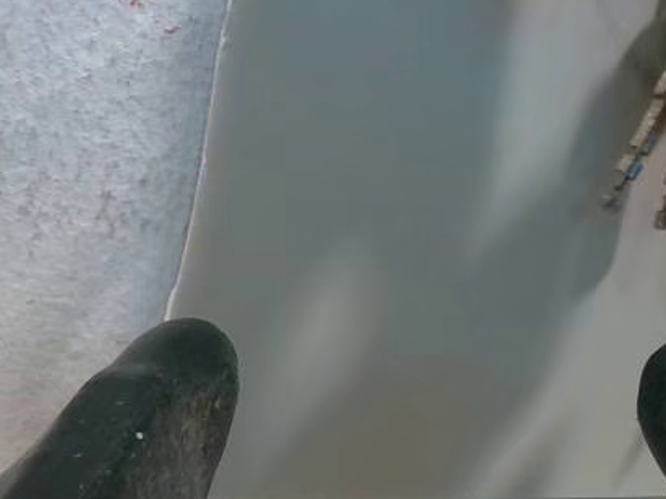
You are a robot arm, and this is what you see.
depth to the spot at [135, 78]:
0.136 m
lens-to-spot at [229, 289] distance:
0.153 m
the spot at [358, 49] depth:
0.143 m
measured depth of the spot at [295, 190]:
0.149 m
